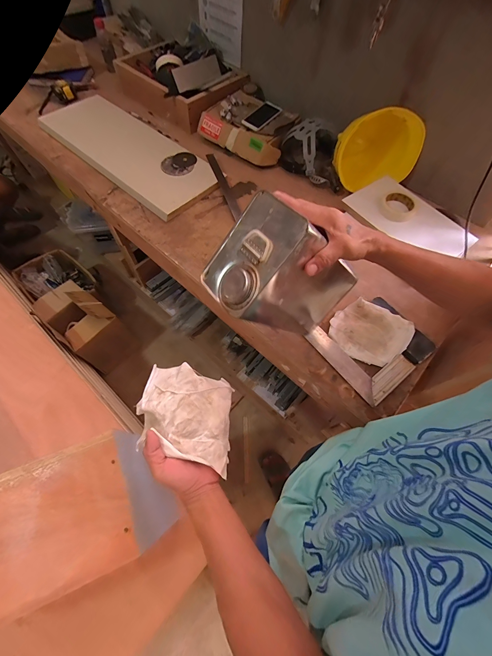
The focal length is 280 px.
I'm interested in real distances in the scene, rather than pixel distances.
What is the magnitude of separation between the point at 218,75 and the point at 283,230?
0.91 metres

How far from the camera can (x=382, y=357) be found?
0.60 meters

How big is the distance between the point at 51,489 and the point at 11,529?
0.265 feet

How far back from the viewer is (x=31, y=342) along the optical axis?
3.107ft

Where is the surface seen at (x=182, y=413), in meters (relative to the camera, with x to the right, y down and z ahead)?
(-0.100, 0.134, 0.434)

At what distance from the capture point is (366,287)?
0.71 meters

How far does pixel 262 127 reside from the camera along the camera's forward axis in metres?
0.87

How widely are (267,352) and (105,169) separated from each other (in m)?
0.72

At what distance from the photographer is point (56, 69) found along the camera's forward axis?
0.95 meters

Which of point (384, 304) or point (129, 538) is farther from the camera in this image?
point (384, 304)

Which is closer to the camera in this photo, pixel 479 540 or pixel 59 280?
pixel 479 540

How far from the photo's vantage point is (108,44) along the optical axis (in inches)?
39.48

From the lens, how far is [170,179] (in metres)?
0.82

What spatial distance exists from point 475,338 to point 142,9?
1.53 meters

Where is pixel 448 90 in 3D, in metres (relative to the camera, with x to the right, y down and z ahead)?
(0.555, -0.653, 0.757)

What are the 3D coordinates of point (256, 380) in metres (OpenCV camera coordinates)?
(0.044, 0.216, 1.143)

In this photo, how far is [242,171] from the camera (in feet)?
2.84

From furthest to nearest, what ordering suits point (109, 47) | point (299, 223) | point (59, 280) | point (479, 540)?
point (59, 280) → point (109, 47) → point (299, 223) → point (479, 540)

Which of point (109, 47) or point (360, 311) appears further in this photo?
point (109, 47)

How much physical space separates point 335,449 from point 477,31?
89.5 centimetres

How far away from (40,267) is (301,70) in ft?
4.46

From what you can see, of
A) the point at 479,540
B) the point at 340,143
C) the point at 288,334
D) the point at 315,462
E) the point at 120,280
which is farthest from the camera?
the point at 120,280

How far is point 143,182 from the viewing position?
0.80 m
